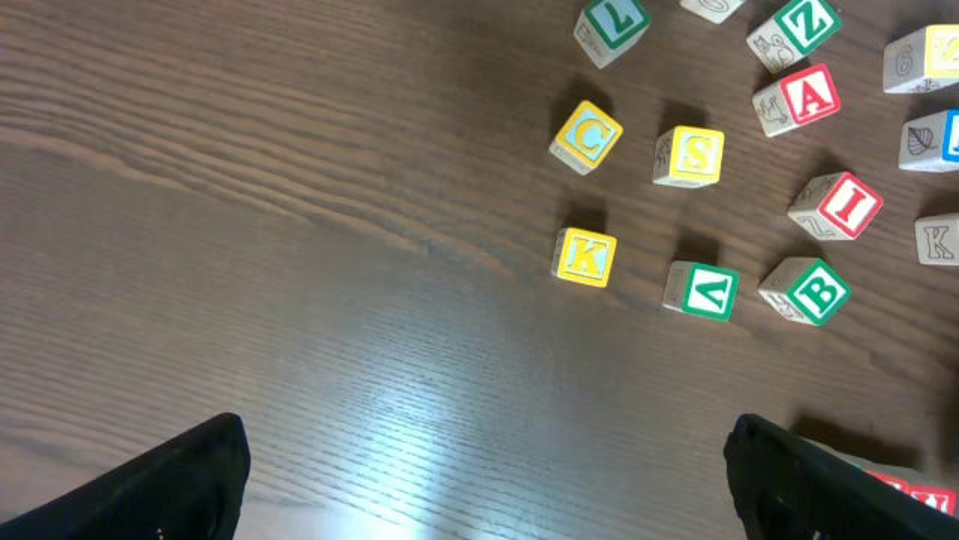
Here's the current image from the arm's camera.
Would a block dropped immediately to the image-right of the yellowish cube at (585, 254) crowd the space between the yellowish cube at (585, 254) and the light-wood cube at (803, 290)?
yes

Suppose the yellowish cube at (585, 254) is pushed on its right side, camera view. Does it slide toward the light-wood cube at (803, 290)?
no

